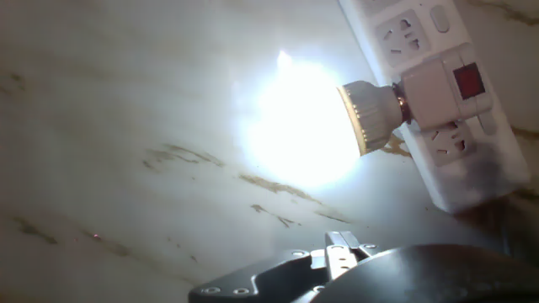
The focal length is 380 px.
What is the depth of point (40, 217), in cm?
35.8
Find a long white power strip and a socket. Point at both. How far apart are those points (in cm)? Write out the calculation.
Long white power strip: pixel (485, 173), depth ≈ 29.4 cm
Socket: pixel (399, 33), depth ≈ 29.3 cm
Gap in the image plane ≈ 12.7 cm
Depth gap = 29.4 − 29.3 = 0.1 cm
Distance = √(gap in the image plane² + depth gap²) = √(12.7² + 0.1²) = 12.7 cm
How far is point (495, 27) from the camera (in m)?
0.316
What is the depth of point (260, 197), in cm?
34.3
